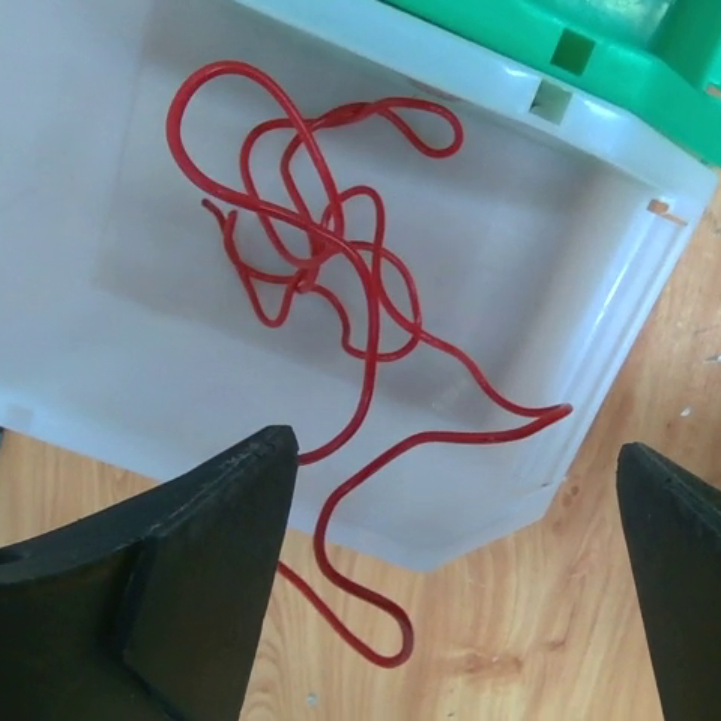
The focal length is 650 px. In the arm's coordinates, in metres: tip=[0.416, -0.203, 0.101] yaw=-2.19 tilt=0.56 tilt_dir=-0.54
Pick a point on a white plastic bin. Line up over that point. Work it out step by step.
White plastic bin: at (68, 326)
Spot straight below the gripper: (468, 349)
Error right in the picture: about -0.110 m
Error up in the picture: about 0.018 m
Picture right, in the arm's axes = (cos(yaw), sin(yaw)) = (cos(-2.19), sin(-2.19)) = (-0.580, -0.814)
Picture up, in the arm's axes = (-sin(yaw), cos(yaw)) = (0.814, -0.580)
Move = error right * picture right + error up * picture up = -0.110 * (-0.580, -0.814) + 0.018 * (0.814, -0.580) = (0.078, 0.079) m
Goal = tip + move = (0.416, -0.203) + (0.078, 0.079) = (0.494, -0.124) m
Length of the move = sqrt(0.078^2 + 0.079^2) = 0.111 m
Already lined up (within 0.02 m)? 0.111 >= 0.02, so no
